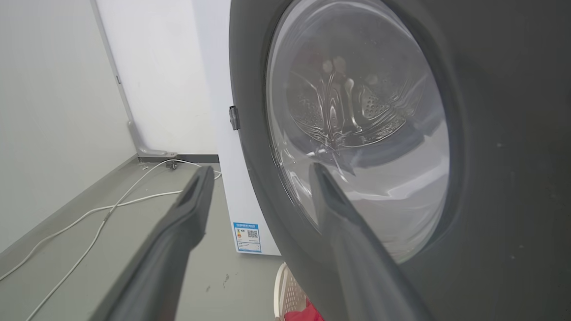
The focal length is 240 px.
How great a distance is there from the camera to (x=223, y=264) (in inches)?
27.49

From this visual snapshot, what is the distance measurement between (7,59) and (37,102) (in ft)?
0.500

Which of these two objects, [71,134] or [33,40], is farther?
[71,134]

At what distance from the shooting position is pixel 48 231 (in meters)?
0.837

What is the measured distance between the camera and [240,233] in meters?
0.659

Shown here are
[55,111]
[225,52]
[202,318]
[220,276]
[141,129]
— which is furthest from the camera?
[141,129]

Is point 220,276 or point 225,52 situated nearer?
point 225,52

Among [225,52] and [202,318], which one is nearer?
[225,52]

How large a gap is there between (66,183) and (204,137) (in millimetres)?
583

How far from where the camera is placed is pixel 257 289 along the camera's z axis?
627 millimetres

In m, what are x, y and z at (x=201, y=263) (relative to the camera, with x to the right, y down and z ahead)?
(-0.251, 0.308, 0.706)

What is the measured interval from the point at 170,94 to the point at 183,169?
0.377 meters

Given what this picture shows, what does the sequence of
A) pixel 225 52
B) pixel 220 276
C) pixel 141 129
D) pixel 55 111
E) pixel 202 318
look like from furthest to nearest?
1. pixel 141 129
2. pixel 55 111
3. pixel 220 276
4. pixel 202 318
5. pixel 225 52

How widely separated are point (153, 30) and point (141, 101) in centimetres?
34.0

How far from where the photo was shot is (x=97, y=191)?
101.5 centimetres

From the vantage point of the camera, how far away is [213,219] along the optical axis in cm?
86.4

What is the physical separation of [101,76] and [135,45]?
204 mm

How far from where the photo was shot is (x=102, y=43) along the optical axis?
0.974 metres

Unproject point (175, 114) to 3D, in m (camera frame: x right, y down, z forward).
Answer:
(-0.540, -0.224, 1.142)

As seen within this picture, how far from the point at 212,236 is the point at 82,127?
70.8 cm

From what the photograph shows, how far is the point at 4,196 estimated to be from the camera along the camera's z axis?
2.156ft

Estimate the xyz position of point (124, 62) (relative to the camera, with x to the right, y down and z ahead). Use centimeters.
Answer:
(-73.8, -44.9, 103.7)

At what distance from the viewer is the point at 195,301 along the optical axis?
60.6 centimetres
